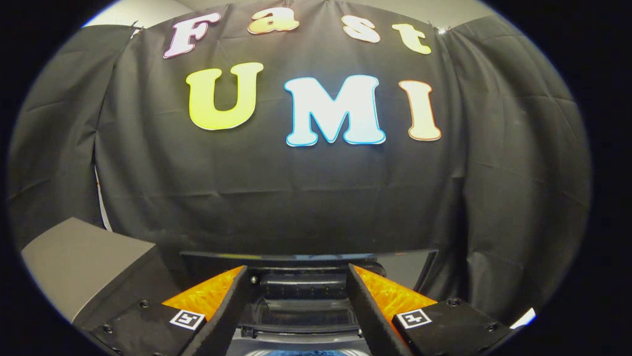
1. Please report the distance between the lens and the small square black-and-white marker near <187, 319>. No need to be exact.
2 inches
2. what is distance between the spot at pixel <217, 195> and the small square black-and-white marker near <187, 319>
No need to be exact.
28 inches
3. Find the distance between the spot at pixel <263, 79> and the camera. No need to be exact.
26 inches
